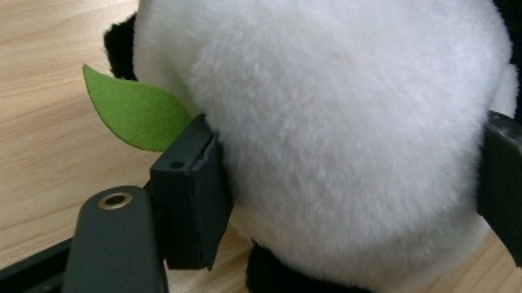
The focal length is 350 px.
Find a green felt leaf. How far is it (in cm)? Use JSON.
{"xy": [135, 108], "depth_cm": 8.1}
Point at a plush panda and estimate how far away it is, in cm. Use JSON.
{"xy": [343, 93], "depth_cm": 8.3}
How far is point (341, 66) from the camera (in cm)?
8.4
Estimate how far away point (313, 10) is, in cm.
8.5
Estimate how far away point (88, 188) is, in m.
0.147
